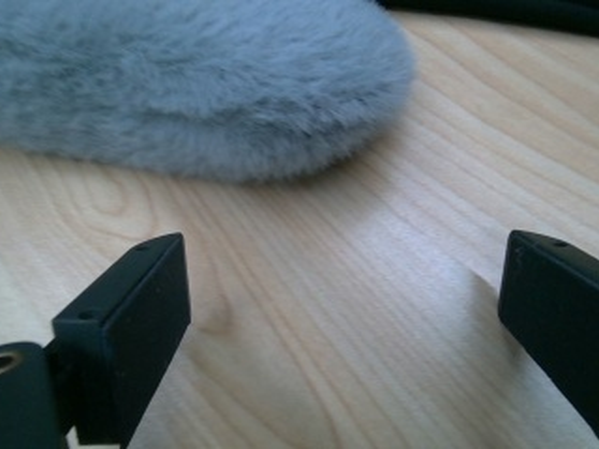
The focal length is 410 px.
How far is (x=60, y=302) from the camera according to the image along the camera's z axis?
112mm

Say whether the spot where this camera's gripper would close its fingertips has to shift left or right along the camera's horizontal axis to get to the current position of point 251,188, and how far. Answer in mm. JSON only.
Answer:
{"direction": "left", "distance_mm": 26}

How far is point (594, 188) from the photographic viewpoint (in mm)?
116

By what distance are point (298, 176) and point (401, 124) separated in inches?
1.51

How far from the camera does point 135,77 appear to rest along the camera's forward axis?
10.4 cm

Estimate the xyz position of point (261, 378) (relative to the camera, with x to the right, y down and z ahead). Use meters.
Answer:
(-0.009, 0.038, 0.099)

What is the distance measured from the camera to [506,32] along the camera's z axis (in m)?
0.146

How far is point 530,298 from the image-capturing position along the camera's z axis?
0.078 metres

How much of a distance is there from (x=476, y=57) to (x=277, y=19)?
0.261ft

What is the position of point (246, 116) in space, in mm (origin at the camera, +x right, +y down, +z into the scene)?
(-13, -26, 100)

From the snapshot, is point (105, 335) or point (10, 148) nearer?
point (105, 335)

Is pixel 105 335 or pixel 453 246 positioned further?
pixel 453 246

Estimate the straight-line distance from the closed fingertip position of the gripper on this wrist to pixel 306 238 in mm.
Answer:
10

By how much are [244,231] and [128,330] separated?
5.7cm

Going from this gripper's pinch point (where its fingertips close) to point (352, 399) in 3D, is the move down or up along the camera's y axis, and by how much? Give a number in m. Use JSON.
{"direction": "down", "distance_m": 0.035}

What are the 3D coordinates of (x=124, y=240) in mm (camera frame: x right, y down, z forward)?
(-51, 5, 119)

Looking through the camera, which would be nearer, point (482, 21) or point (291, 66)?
point (291, 66)

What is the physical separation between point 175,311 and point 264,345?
0.029 metres

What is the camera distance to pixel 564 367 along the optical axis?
69mm

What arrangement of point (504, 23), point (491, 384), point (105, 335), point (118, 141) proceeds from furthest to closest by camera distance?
1. point (504, 23)
2. point (118, 141)
3. point (491, 384)
4. point (105, 335)

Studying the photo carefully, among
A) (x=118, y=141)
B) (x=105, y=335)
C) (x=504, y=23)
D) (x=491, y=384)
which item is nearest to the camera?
(x=105, y=335)

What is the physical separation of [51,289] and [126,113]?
53 mm

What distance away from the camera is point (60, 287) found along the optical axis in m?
0.114

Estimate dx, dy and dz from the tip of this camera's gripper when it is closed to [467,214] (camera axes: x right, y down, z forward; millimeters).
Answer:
(37, -9, 3)

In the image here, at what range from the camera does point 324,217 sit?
0.118 meters

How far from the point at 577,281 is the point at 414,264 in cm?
4.6

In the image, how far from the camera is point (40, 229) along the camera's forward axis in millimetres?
122
